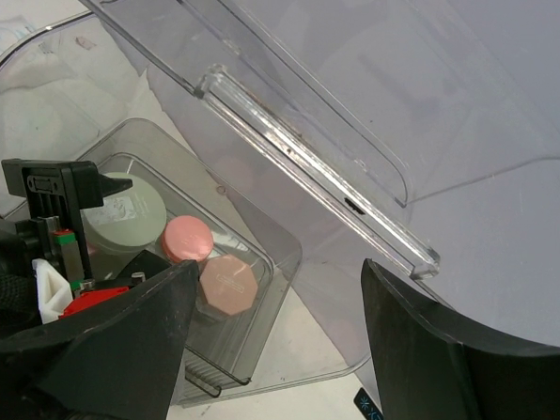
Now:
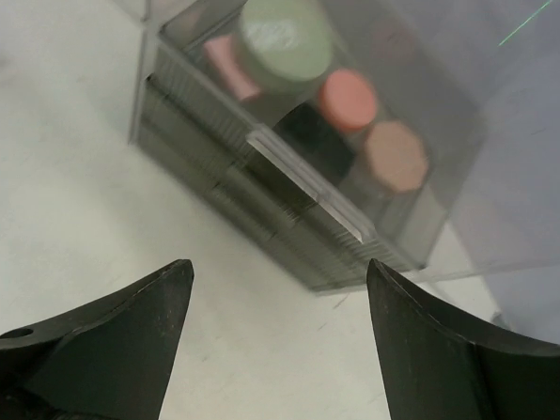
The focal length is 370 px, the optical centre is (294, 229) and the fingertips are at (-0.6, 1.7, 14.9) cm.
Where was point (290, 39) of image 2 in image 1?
[130, 211]
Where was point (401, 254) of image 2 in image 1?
[229, 375]
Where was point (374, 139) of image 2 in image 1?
[206, 274]
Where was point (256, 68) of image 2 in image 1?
[93, 236]
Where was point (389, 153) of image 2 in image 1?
[221, 283]
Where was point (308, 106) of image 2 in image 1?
[148, 252]
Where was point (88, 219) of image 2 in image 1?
out of view
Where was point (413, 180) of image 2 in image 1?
[245, 302]
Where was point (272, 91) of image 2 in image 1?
[106, 251]
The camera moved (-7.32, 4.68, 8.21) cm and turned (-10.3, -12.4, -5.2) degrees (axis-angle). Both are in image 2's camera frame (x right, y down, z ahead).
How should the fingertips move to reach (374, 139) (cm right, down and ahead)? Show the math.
Same point in image 1: (206, 274)
Lens distortion: small
Corrected for the turn = (206, 274) rotated by (10.3, 12.4, 5.2) degrees = (287, 202)
Shift in x = 287 − 374 = -87 px
Pixels from centre = 287 − 294 = -7 px
Depth = (focal length × move right − pixels from centre × move ahead) ÷ shift = (370 × (-7.32) − (-7) × 8.21) ÷ (-87) = (-2708.4 − (-57.47)) ÷ (-87) = -2650.93 ÷ (-87) = 30.5 cm
Right of the camera = (x − centre x) × depth ÷ focal length = (374 − 294) × 30.5 ÷ 370 = 6.6 cm
Down from the camera = (y − centre y) × depth ÷ focal length = (139 − 229) × 30.5 ÷ 370 = -7.4 cm
From the fingertips = (right, down, depth) − fingertips = (6.6, -7.4, 30.5) − (-0.6, 1.7, 14.9) = (7.2, -9.1, 15.6) cm
Between the fingers? no
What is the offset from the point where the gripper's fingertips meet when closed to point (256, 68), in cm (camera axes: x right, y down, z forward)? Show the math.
Same point in image 1: (93, 236)
Lens distortion: small
Corrected for the turn = (93, 236) rotated by (10.3, 12.4, 5.2) degrees = (188, 157)
Shift in y = 157 − 68 = 89 px
Pixels from centre = 157 − 229 = -72 px
Depth = (focal length × move down − pixels from centre × move ahead) ÷ shift = (370 × 4.68 − (-72) × 8.21) ÷ 89 = (1731.6 − (-591.12)) ÷ 89 = 2322.72 ÷ 89 = 26.1 cm
Right of the camera = (x − centre x) × depth ÷ focal length = (256 − 294) × 26.1 ÷ 370 = -2.7 cm
Down from the camera = (y − centre y) × depth ÷ focal length = (68 − 229) × 26.1 ÷ 370 = -11.4 cm
From the fingertips = (right, down, depth) − fingertips = (-2.7, -11.4, 26.1) − (-0.6, 1.7, 14.9) = (-2.1, -13.1, 11.2) cm
Between the fingers? no
